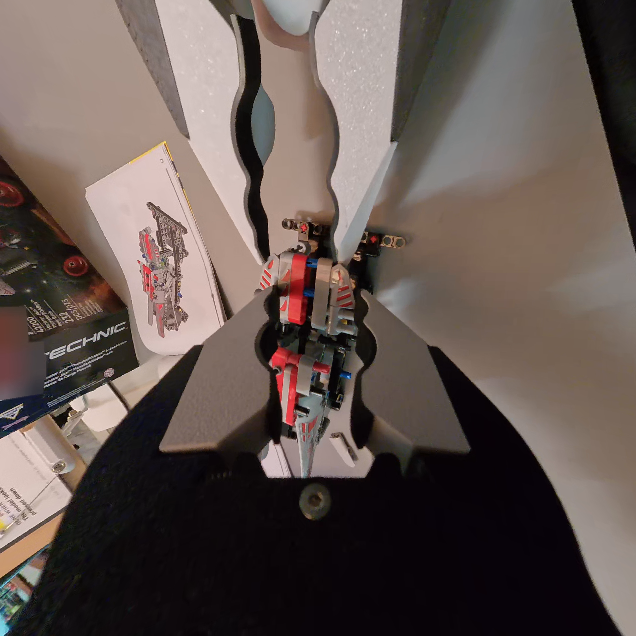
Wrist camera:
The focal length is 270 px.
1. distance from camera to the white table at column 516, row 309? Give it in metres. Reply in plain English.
Along the camera's viewing axis, the white table at column 516, row 309 is 0.172 metres out.
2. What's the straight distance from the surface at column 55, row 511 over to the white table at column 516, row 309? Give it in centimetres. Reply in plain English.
From the surface at column 55, row 511 to the white table at column 516, row 309 it is 52.3 centimetres.
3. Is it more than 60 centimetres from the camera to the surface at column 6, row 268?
no
